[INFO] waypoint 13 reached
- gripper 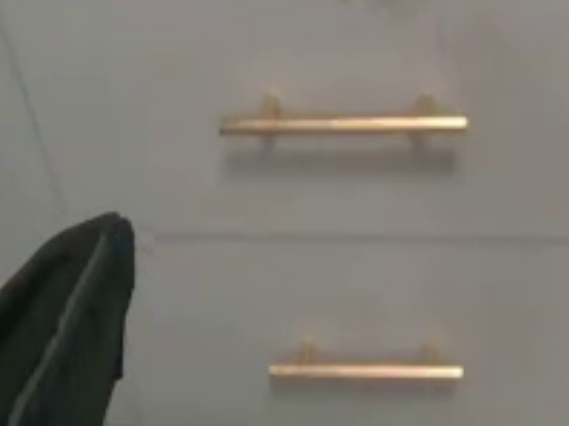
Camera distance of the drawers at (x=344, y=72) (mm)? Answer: 618
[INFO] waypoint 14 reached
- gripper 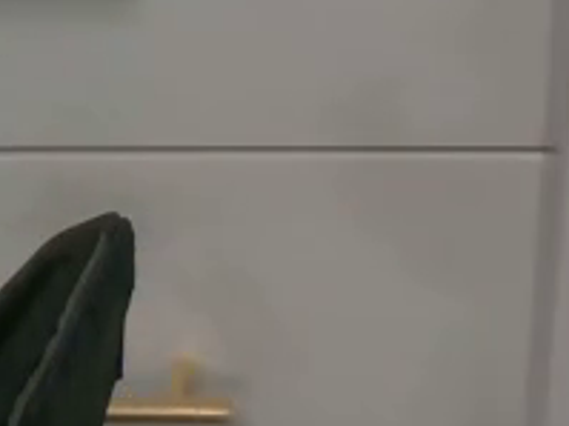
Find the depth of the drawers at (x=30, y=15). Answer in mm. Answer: 336
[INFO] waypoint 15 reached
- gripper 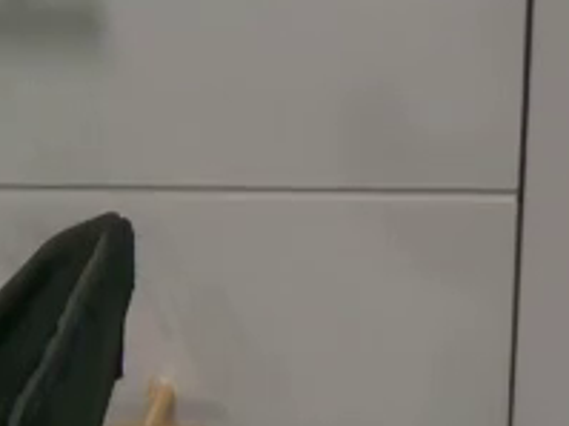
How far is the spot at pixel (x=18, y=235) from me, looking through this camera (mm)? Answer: 391
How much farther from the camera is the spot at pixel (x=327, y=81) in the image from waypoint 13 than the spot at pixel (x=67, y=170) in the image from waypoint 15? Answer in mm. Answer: 259
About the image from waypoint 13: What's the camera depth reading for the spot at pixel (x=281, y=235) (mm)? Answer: 720
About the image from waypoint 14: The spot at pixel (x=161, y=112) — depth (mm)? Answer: 353
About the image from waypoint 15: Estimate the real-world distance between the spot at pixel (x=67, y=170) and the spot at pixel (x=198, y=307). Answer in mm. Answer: 81
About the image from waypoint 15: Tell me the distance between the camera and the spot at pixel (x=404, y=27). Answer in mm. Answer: 305
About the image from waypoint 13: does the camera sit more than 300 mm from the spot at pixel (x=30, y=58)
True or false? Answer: true
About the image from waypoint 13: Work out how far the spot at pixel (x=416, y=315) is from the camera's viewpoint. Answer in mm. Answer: 757
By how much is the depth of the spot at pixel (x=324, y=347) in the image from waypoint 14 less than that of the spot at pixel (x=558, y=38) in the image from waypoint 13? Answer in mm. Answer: 154
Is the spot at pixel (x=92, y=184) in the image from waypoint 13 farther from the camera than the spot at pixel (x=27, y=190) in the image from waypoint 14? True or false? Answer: true
